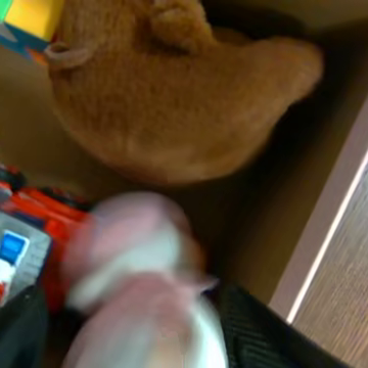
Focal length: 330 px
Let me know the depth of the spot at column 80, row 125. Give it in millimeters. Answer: approx. 145 mm
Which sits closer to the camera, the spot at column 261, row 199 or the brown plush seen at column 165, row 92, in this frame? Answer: the brown plush seen at column 165, row 92
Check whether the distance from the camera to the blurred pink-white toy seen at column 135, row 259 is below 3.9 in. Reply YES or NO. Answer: NO
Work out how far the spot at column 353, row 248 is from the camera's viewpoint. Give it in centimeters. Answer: approx. 22.4 cm
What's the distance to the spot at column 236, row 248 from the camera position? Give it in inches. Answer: approx. 7.1 in
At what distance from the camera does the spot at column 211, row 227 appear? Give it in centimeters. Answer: approx. 20.9 cm
